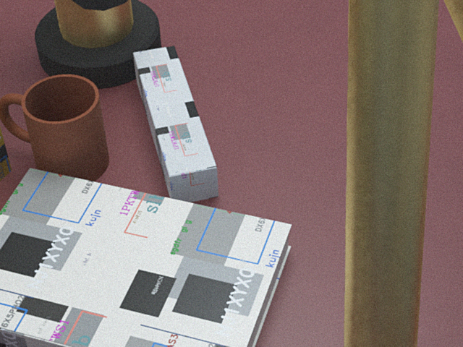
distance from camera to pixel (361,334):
52cm.
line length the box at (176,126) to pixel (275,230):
15cm.
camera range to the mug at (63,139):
81cm.
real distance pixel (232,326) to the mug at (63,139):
23cm.
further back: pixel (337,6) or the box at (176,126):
Pixel (337,6).
